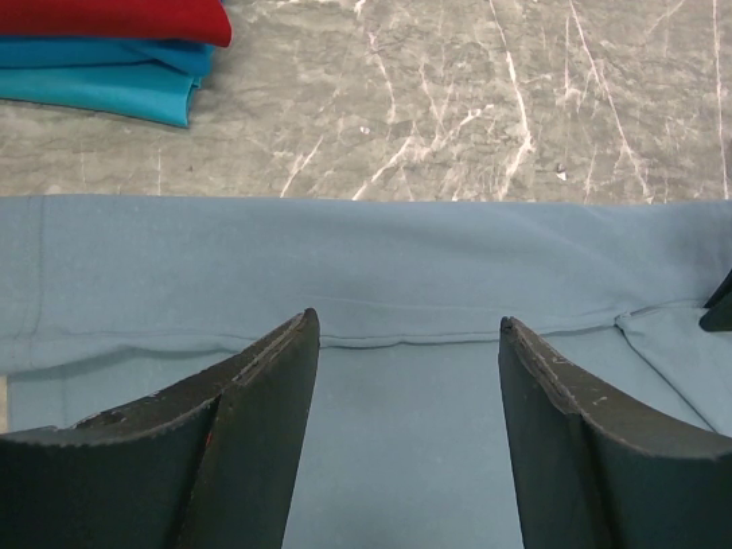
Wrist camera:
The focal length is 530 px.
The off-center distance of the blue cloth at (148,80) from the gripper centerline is 0.174 meters to the left.
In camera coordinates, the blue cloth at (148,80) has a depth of 0.329 meters.
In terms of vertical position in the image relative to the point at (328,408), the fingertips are further up.
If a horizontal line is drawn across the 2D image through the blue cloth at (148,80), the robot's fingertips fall below it.
